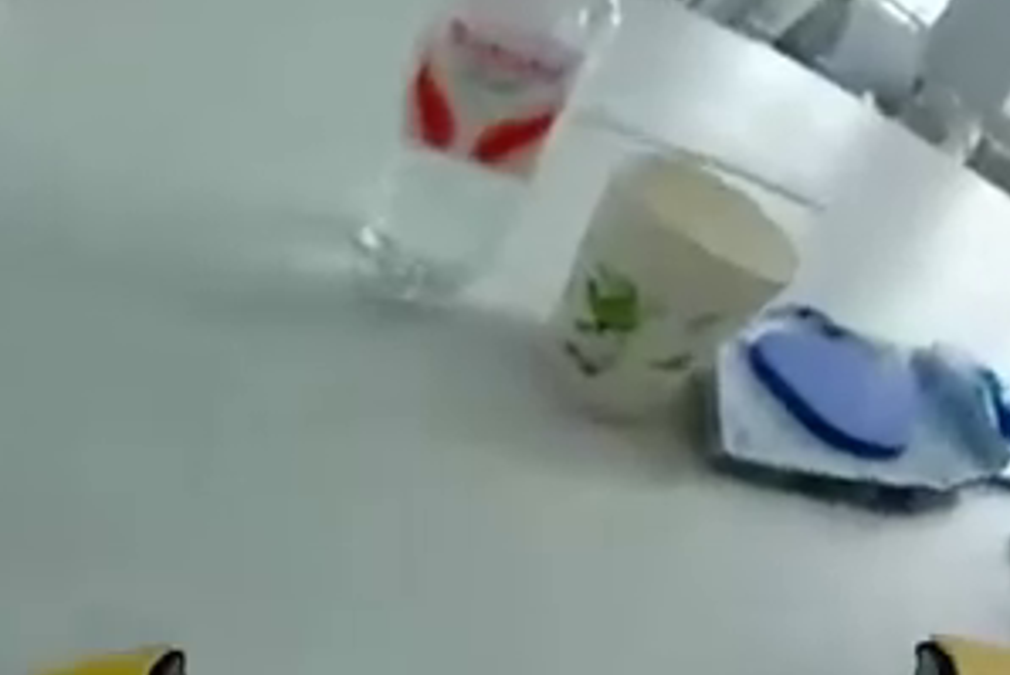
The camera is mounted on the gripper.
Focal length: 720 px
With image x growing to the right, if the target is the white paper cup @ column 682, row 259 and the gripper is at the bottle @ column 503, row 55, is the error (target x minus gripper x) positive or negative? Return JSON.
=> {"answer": "positive"}
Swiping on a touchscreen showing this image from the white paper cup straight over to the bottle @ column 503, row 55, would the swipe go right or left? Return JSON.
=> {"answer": "left"}
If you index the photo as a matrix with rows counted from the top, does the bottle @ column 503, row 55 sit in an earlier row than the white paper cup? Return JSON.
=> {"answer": "yes"}
